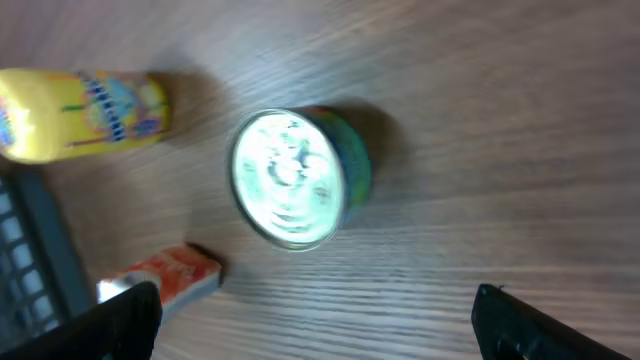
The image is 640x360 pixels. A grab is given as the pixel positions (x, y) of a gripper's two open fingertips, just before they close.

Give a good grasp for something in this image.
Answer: [[278, 99], [335, 245]]

